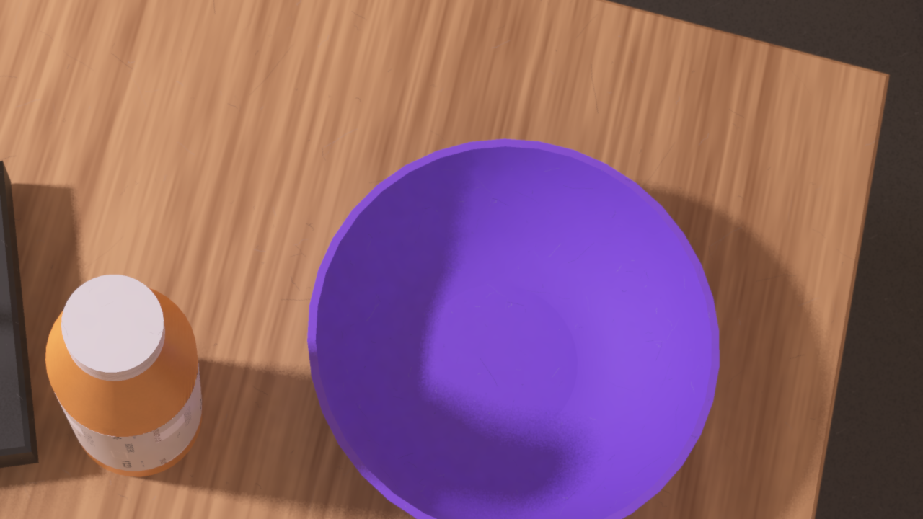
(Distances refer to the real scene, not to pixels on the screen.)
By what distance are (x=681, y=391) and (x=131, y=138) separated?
0.236m

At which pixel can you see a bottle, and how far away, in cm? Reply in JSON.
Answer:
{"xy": [126, 375], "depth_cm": 54.1}

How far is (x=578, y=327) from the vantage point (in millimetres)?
705

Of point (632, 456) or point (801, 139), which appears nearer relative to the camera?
point (632, 456)

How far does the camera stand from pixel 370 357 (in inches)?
26.93

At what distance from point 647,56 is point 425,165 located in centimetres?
12.6

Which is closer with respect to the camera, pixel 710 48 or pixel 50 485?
pixel 50 485

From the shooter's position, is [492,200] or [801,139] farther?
[801,139]

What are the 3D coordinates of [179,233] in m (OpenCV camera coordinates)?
(-0.109, -0.010, 0.700)

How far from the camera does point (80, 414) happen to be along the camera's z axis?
572 mm

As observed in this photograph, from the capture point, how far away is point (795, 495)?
2.306ft

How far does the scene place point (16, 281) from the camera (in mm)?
666

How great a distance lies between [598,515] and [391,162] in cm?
16.7

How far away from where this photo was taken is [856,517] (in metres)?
1.649

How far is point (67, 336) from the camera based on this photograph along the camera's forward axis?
534 mm

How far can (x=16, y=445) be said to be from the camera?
64.2 cm

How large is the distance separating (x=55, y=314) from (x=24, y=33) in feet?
0.379

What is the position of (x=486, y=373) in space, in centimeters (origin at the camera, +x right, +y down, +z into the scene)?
(1.0, 4.4, 69.6)
